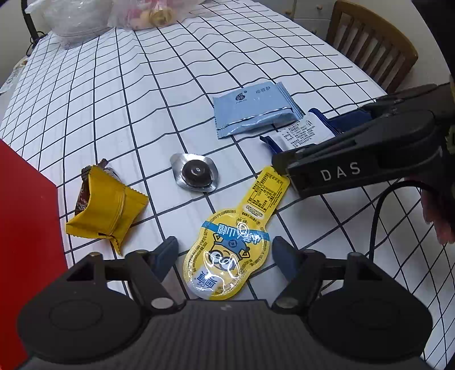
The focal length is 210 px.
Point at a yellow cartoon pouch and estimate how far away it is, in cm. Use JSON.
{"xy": [235, 227], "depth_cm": 15.9}
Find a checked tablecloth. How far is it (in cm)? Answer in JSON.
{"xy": [142, 99], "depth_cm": 23.1}
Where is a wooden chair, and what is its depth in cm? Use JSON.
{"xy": [372, 49], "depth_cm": 60.3}
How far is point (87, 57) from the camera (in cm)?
30.2
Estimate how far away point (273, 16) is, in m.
0.355
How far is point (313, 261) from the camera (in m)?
0.089
